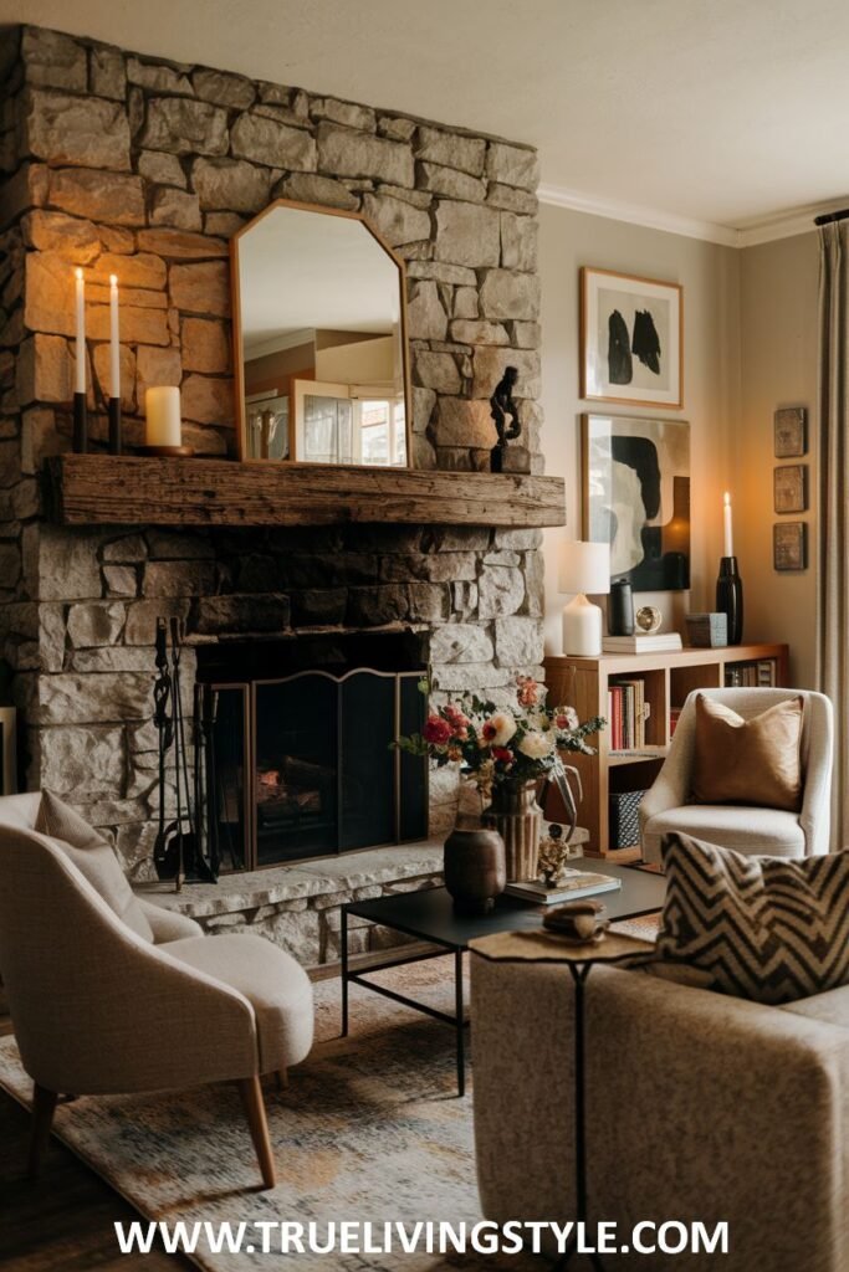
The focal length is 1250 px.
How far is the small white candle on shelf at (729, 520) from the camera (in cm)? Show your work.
Edges: (728, 491), (728, 557)
Actual span ≈ 30.9 cm
Apparent span = 557 − 491 = 66 px
Depth = focal length × actual span / apparent span = 1250 × 30.9 / 66 = 585.2 cm
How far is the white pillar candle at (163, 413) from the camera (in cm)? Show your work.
Edges: (163, 386), (164, 449)
Actual span ≈ 19.4 cm
Apparent span = √((164 − 163)² + (449 − 386)²) = 63 px
Depth = focal length × actual span / apparent span = 1250 × 19.4 / 63 = 384.9 cm
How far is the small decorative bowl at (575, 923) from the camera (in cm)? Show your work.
Edges: (542, 923), (607, 923)
Actual span ≈ 11.6 cm
Apparent span = 607 − 542 = 65 px
Depth = focal length × actual span / apparent span = 1250 × 11.6 / 65 = 223.1 cm
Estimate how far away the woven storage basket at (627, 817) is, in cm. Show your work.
Edges: (627, 792), (626, 849)
Actual span ≈ 23.5 cm
Apparent span = √((627 − 626)² + (849 − 792)²) = 57 px
Depth = focal length × actual span / apparent span = 1250 × 23.5 / 57 = 515.4 cm
